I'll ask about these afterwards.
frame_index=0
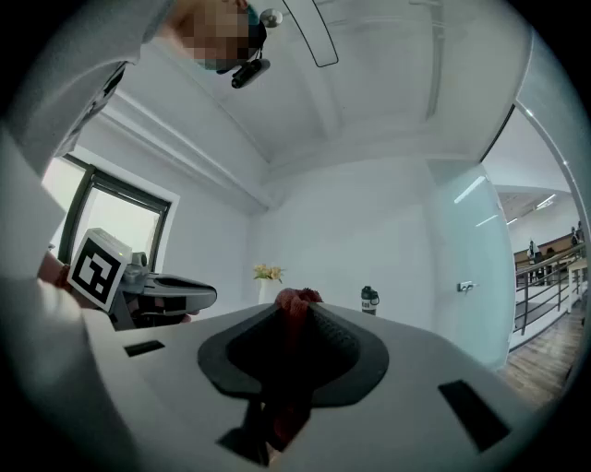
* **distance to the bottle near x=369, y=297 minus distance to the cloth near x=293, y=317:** 0.5 m.
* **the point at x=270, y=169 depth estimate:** 2.2 m.
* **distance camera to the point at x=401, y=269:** 1.0 m.
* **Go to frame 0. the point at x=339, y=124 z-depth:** 1.8 m.
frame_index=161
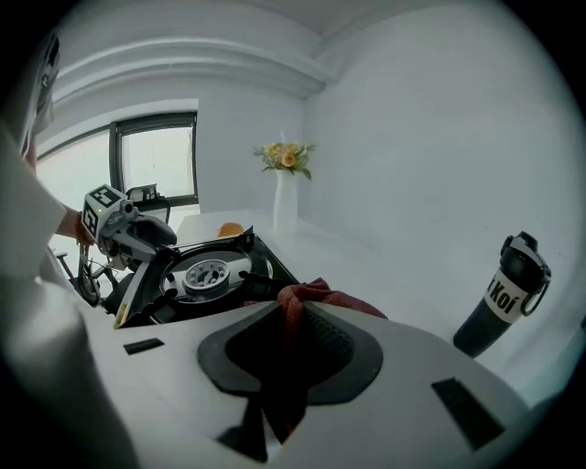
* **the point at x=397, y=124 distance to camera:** 0.5 m.
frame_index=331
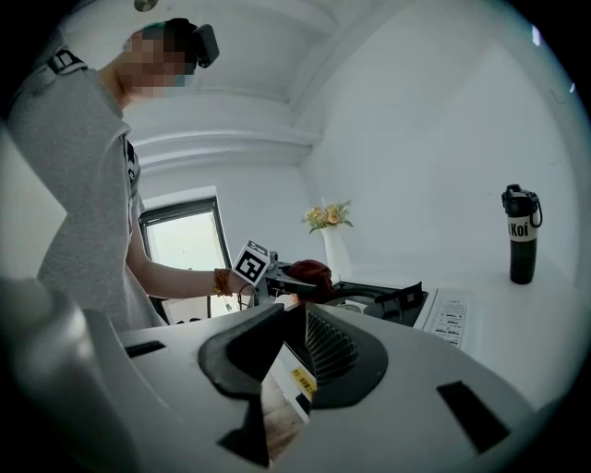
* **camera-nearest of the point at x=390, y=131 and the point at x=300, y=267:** The point at x=300, y=267.
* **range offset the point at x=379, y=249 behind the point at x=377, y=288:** 0.8 m.
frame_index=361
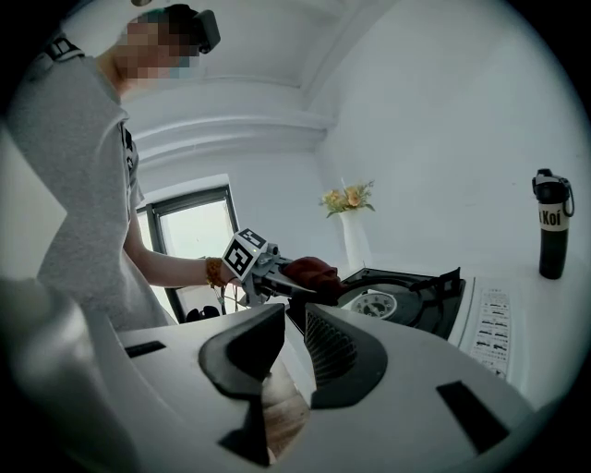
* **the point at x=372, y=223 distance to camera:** 1.1 m.
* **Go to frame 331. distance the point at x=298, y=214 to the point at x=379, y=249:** 0.9 m.
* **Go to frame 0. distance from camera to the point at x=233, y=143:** 1.7 m.
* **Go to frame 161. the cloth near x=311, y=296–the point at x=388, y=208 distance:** 0.9 m.
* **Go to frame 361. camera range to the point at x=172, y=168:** 1.0 m.
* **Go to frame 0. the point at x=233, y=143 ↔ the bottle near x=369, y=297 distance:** 2.3 m.
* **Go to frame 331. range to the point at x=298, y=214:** 1.6 m.
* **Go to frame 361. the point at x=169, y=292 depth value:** 1.1 m.
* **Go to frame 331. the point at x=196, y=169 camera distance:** 1.1 m.
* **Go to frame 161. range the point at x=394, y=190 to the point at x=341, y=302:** 0.9 m.
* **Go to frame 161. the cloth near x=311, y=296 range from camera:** 0.1 m.
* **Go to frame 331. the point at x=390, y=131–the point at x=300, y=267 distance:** 1.1 m.
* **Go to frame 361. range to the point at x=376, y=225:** 1.1 m.
